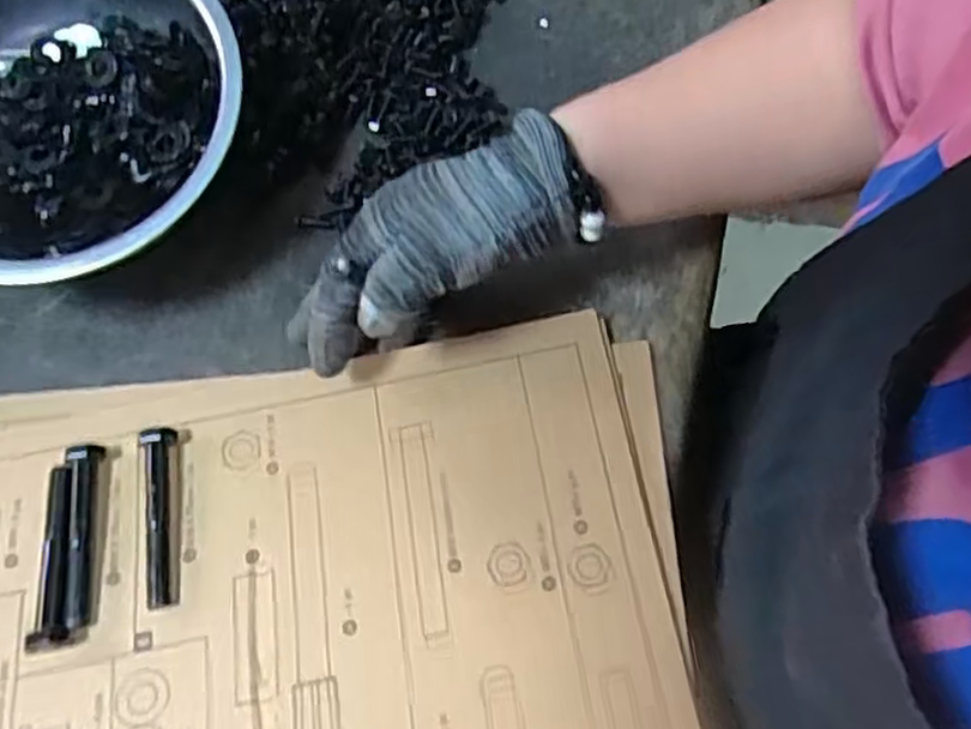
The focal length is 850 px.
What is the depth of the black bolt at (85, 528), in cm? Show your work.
Edges: (86, 444), (71, 633)
Physical span ≈ 7.9 cm
Apparent span = √((86 - 71)² + (633 - 444)²) = 190 px
Distance from the camera = focal length × physical span / apparent span = 850 × 7.9 / 190 = 35.3 cm
